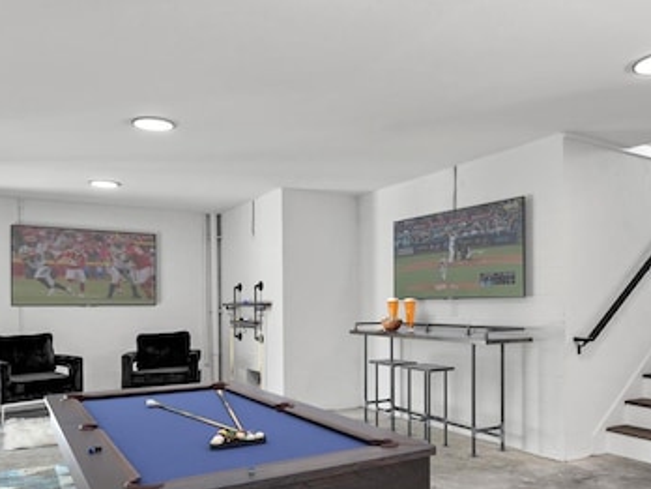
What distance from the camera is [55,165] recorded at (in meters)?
5.10

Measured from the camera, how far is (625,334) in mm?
4607

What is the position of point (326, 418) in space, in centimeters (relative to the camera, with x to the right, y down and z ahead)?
(0, 79, 259)

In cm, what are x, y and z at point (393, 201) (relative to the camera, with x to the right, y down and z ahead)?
(70, -42, 610)

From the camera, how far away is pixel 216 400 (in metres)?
3.22

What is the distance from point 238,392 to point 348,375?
3039 millimetres

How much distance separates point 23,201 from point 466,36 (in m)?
5.57

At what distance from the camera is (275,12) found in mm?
2518

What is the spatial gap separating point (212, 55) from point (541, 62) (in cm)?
163

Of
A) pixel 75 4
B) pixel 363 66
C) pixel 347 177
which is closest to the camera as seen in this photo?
pixel 75 4

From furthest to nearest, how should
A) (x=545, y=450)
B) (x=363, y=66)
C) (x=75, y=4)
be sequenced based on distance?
1. (x=545, y=450)
2. (x=363, y=66)
3. (x=75, y=4)

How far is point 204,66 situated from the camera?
310 centimetres

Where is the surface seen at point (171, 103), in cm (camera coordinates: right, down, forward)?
(-93, -83, 364)

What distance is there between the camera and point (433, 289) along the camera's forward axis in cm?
533

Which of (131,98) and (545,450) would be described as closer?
(131,98)

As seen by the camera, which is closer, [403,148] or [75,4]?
[75,4]

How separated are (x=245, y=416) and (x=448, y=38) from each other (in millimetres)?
1998

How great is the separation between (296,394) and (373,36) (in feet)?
13.5

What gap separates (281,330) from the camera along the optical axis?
6061mm

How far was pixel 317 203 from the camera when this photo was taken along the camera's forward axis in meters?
6.38

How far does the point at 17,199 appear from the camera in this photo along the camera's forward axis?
657 cm

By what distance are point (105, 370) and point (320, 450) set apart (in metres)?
5.44

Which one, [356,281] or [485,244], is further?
[356,281]
